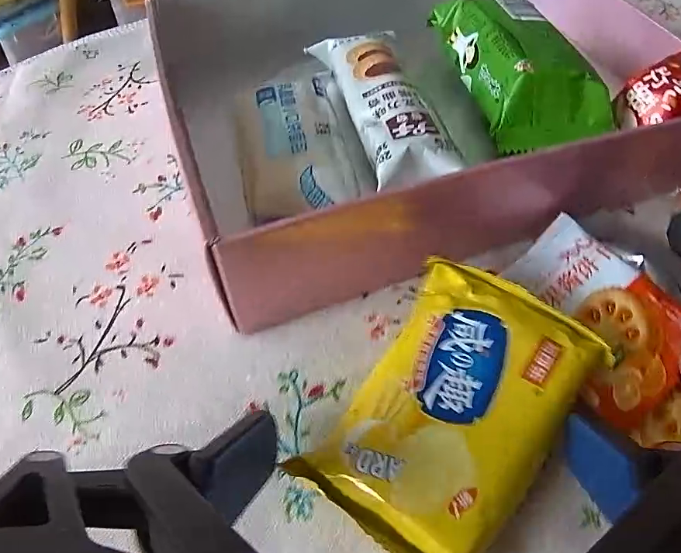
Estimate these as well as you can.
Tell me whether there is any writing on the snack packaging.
Yes, there is writing on the snack packaging.

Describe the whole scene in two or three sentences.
A dark gripper reaches in over a table covered with a pale floral cloth, with packaged snacks lying near its jaws. Behind them, an open box holds several more wrapped snacks.

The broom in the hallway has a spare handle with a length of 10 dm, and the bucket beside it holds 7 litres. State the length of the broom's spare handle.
The broom's spare handle is 10 dm long.

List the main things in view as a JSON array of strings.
["pink box", "yellow snack packet", "orange and white biscuit packet", "green snack packet", "white snack packet with brown biscuit picture", "clear and blue snack packet", "red snack packet", "floral tablecloth", "black gripper jaws"]

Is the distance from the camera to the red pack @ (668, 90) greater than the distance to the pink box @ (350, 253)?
yes

